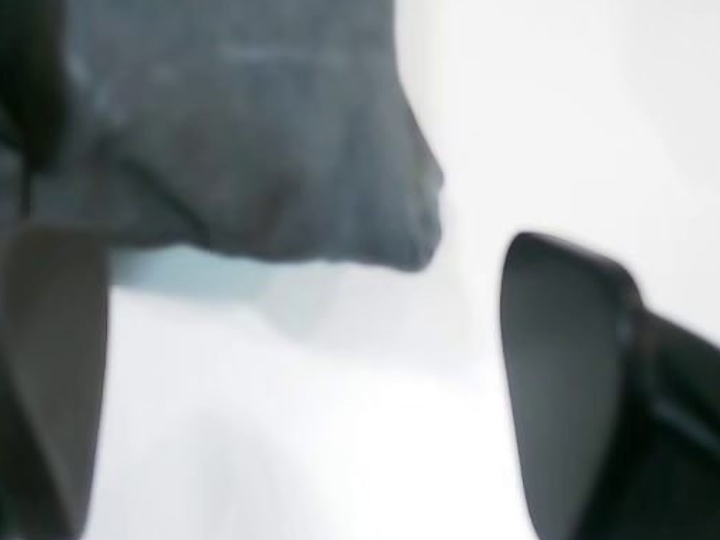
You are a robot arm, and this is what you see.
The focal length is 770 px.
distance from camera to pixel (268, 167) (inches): 5.8
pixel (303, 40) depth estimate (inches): 5.9
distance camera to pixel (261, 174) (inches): 5.8
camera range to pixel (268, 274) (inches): 6.8
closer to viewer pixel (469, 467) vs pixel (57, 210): pixel (57, 210)
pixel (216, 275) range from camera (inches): 6.6
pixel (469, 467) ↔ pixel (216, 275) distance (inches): 3.1
